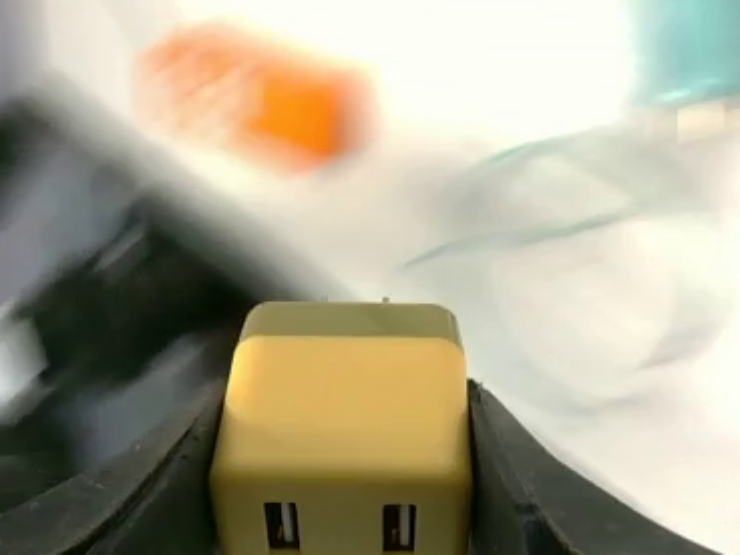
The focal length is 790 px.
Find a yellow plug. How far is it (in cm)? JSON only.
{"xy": [344, 459], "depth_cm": 11.9}
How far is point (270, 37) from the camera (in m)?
0.471
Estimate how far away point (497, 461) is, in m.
0.103
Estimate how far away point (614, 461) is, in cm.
40.0
